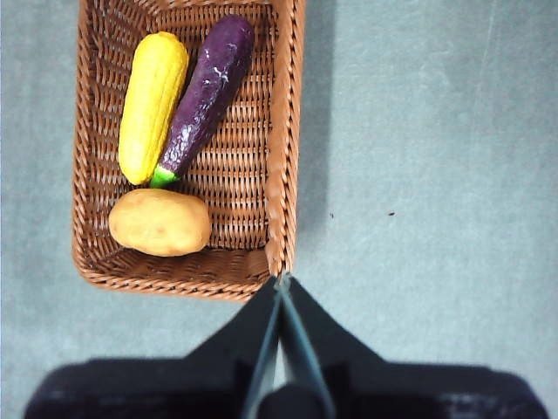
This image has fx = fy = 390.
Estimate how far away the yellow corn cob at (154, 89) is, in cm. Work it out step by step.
True size ≈ 13.0 cm
Edge pixels: (136, 183), (166, 32)
Apparent size = sqrt((166 - 136)^2 + (183 - 32)^2) = 154 px
Depth = focal length * true size / apparent size = 390 * 13.0 / 154 = 32.9 cm
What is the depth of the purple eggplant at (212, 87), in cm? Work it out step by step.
True size ≈ 14.7 cm
Edge pixels: (176, 179), (241, 16)
Apparent size = sqrt((241 - 176)^2 + (179 - 16)^2) = 175 px
Depth = focal length * true size / apparent size = 390 * 14.7 / 175 = 32.8 cm
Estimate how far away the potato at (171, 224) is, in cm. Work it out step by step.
True size ≈ 8.4 cm
Edge pixels: (111, 211), (209, 233)
Apparent size = sqrt((209 - 111)^2 + (233 - 211)^2) = 100 px
Depth = focal length * true size / apparent size = 390 * 8.4 / 100 = 32.8 cm
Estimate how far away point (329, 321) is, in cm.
9.6
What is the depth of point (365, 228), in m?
0.361
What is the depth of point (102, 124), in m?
0.345
